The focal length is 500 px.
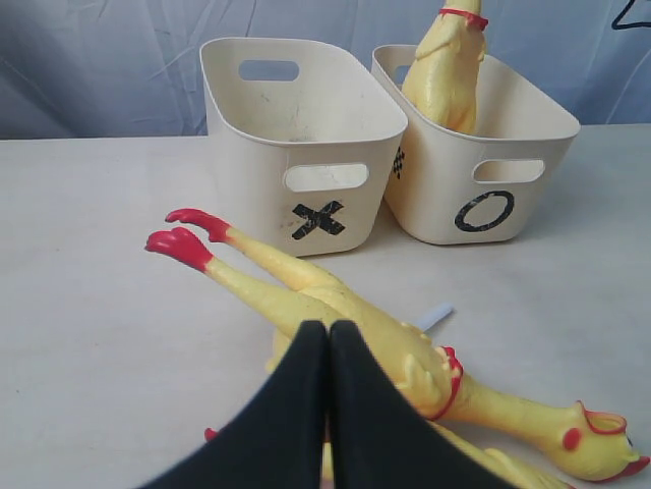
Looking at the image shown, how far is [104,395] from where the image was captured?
377mm

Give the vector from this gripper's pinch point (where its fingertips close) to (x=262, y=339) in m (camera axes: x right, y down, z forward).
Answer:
(-0.055, 0.071, 0.316)

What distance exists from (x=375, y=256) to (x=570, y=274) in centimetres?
22.2

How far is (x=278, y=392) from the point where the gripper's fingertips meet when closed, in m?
0.038

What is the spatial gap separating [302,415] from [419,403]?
0.833 ft

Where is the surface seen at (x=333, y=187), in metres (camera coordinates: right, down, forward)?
(0.008, -0.031, 0.460)

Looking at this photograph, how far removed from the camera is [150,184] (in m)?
0.587

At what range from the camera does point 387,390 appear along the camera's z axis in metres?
0.085

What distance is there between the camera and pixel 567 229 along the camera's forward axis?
0.634 meters

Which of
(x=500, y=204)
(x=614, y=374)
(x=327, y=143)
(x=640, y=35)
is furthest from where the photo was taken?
(x=640, y=35)

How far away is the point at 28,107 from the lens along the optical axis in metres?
0.856

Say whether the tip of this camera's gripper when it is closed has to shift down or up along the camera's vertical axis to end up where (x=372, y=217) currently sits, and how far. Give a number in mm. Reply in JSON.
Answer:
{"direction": "up", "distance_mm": 36}

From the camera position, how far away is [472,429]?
394mm

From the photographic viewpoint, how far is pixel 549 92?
100.7cm

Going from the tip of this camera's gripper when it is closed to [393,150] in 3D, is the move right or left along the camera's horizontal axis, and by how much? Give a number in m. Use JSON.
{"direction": "right", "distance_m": 0.062}

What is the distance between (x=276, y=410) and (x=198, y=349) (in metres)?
0.364

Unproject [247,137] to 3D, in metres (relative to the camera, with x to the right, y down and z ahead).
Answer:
(-0.063, -0.069, 0.413)

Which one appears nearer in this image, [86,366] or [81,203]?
[86,366]

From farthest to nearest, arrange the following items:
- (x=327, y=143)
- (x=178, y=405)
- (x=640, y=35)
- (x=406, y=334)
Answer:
1. (x=640, y=35)
2. (x=327, y=143)
3. (x=178, y=405)
4. (x=406, y=334)

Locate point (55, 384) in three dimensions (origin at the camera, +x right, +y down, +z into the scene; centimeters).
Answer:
(-20.2, 12.2, 37.9)

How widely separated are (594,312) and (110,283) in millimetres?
481

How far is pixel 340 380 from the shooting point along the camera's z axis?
8.9 centimetres

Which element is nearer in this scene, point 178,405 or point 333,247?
point 178,405

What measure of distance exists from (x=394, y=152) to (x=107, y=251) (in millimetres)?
294

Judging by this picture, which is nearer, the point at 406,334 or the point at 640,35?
the point at 406,334

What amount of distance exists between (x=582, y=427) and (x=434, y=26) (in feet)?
1.287

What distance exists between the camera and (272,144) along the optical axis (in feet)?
1.342
